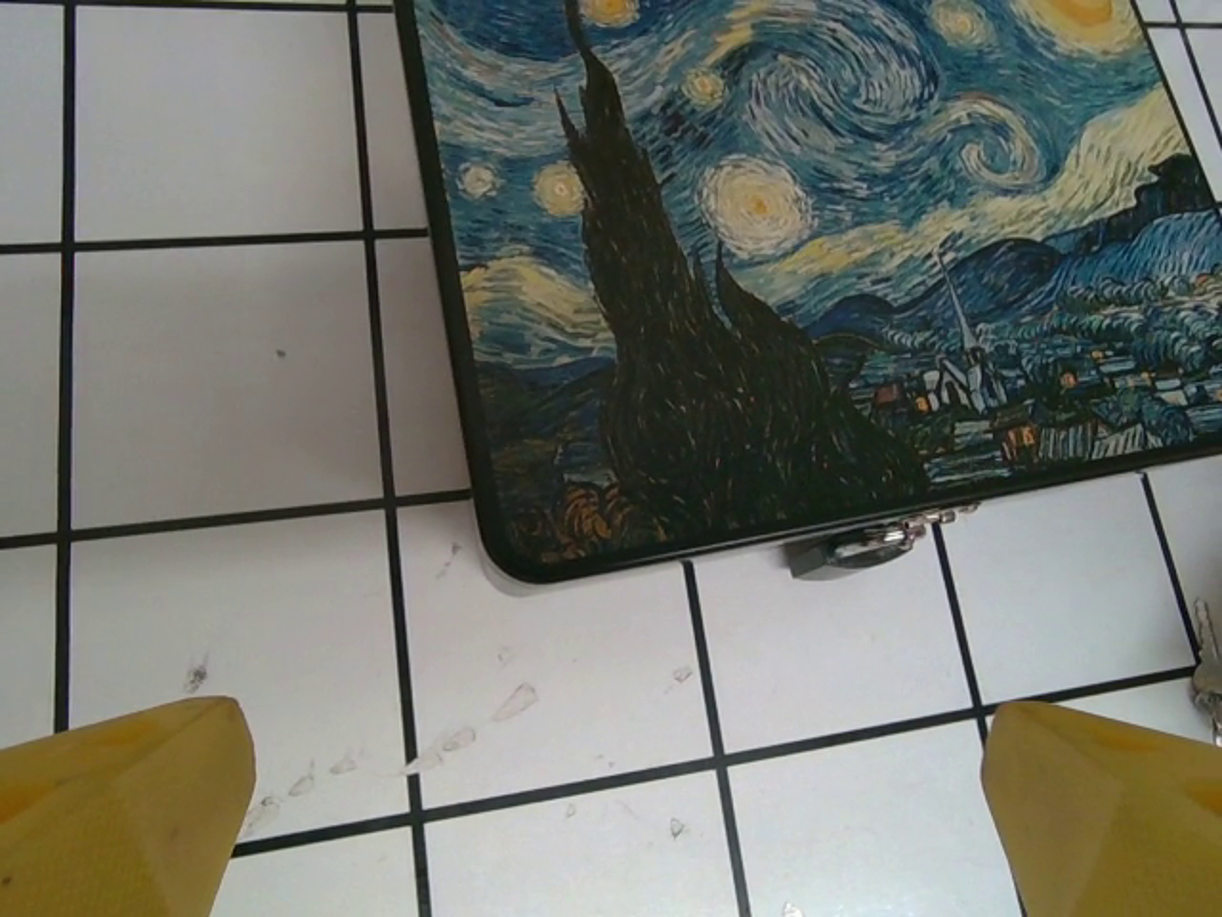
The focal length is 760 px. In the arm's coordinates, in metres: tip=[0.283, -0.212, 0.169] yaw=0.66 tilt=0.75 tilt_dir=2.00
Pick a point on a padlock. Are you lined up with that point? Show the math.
Padlock: pixel (858, 551)
Going straight down, the gripper lands at: (512, 693)
Offset right in the picture: about 0.099 m
Offset up in the picture: about 0.042 m
Picture right, in the arm's axes = (cos(yaw), sin(yaw)) = (cos(0.66), sin(0.66)) = (0.790, 0.613)
Picture up, in the arm's axes = (-sin(yaw), cos(yaw)) = (-0.613, 0.790)
Move = offset right * picture right + offset up * picture up = 0.099 * (0.790, 0.613) + 0.042 * (-0.613, 0.790) = (0.052, 0.094) m
New position = tip + move = (0.283, -0.212) + (0.052, 0.094) = (0.335, -0.118) m
Distance to move = sqrt(0.052^2 + 0.094^2) = 0.107 m
Lined up (within 0.02 m)? 0.107 >= 0.02, so no
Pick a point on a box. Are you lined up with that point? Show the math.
Box: pixel (802, 249)
Going straight down, the gripper lands at: (512, 693)
Offset right in the picture: about 0.068 m
Offset up in the picture: about 0.118 m
Picture right, in the arm's axes = (cos(yaw), sin(yaw)) = (cos(0.66), sin(0.66)) = (0.790, 0.613)
Picture up, in the arm's axes = (-sin(yaw), cos(yaw)) = (-0.613, 0.790)
Move = offset right * picture right + offset up * picture up = 0.068 * (0.790, 0.613) + 0.118 * (-0.613, 0.790) = (-0.019, 0.135) m
New position = tip + move = (0.283, -0.212) + (-0.019, 0.135) = (0.264, -0.077) m
Distance to move = sqrt((-0.019)^2 + 0.135^2) = 0.136 m
Lined up (within 0.02 m)? 0.136 >= 0.02, so no
